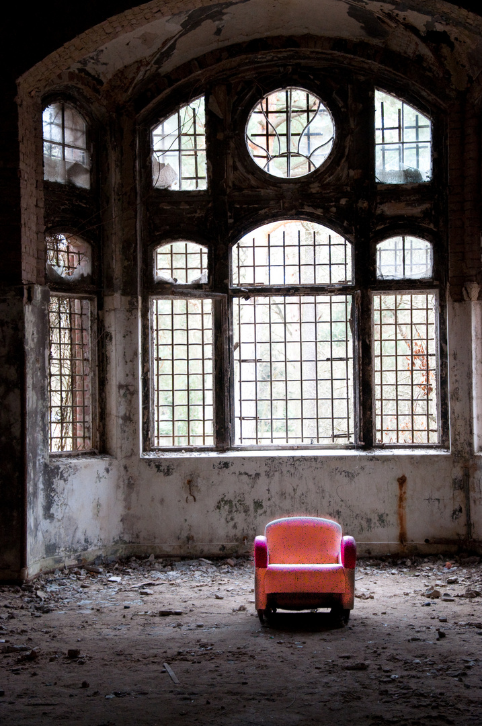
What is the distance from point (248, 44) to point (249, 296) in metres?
2.66

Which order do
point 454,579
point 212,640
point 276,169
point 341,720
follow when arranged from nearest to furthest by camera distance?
point 341,720, point 212,640, point 454,579, point 276,169

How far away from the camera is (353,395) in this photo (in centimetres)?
752

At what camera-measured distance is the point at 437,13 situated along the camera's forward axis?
6.51 m

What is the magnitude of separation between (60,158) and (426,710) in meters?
5.96

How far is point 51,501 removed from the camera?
661 centimetres

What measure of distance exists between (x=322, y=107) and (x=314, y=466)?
3893 mm

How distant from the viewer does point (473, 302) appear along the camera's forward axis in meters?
7.19

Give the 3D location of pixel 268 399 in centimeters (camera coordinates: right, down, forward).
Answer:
(30, 40, 757)

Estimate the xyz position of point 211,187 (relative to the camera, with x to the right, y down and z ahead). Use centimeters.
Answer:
(-32, -192, 757)

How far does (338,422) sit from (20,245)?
3729 mm

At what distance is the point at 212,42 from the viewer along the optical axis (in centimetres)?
726

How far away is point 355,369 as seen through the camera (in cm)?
748

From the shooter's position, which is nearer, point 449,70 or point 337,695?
point 337,695

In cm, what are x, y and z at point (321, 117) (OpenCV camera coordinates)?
(88, -268, 758)

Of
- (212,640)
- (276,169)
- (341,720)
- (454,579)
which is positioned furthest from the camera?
(276,169)

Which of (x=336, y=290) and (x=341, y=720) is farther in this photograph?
(x=336, y=290)

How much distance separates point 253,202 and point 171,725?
5436mm

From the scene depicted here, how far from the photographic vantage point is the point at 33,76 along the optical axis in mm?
6184

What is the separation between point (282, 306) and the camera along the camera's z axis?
25.1 feet

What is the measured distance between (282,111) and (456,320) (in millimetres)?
2955

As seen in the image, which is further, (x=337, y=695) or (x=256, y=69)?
(x=256, y=69)

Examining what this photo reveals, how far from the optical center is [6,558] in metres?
6.16
